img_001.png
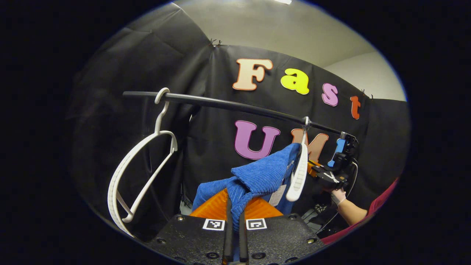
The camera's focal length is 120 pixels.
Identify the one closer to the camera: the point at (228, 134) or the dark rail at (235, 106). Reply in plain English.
Between the point at (228, 134) and the dark rail at (235, 106), the one more in the foreground is the dark rail at (235, 106).
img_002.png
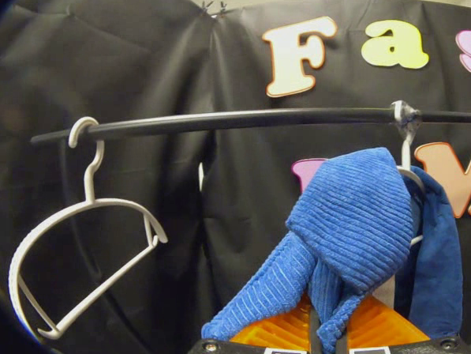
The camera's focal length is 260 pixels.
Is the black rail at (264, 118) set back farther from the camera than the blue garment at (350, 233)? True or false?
true
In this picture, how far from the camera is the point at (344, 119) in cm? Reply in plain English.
The z-distance from the camera to the point at (344, 119) is 22.8 centimetres.
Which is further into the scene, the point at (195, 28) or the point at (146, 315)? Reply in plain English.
Between the point at (146, 315) and the point at (195, 28), the one that lies farther from the camera is the point at (195, 28).
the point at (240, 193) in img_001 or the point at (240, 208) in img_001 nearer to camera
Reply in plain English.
Of the point at (240, 193) in img_001 and the point at (240, 208) in img_001, the shallower in depth is the point at (240, 208) in img_001.
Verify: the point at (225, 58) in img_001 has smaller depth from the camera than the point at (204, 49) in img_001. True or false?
false
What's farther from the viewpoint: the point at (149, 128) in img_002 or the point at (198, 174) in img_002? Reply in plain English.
Between the point at (149, 128) in img_002 and the point at (198, 174) in img_002, the one lying at greater depth is the point at (198, 174) in img_002.
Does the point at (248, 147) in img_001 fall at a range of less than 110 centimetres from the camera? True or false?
true
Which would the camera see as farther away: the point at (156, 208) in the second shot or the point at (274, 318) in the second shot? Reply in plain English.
In terms of distance to the camera, between the point at (156, 208) in the second shot and the point at (274, 318) in the second shot the larger belongs to the point at (156, 208) in the second shot.
